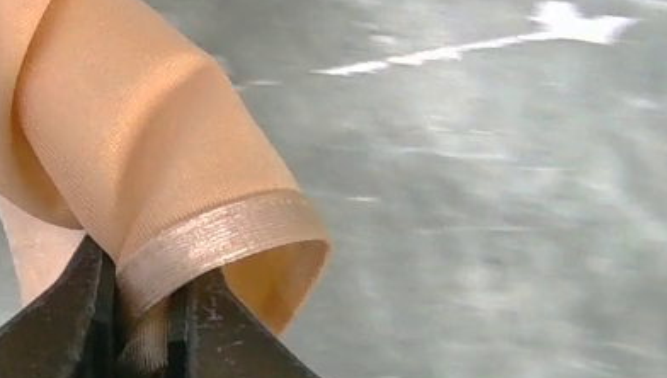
Question: At what distance from the camera does the spot at pixel x=640, y=346 appear?
Answer: 13.3 inches.

Question: How far is the spot at pixel x=203, y=85 away from the spot at pixel x=422, y=307?
Answer: 7.7 inches.

Question: The spot at pixel x=349, y=188: more than 4 inches from the lens or not?
Answer: Yes.

Question: distance from the spot at pixel x=650, y=298 to the spot at pixel x=640, y=346?
Answer: 0.8 inches.

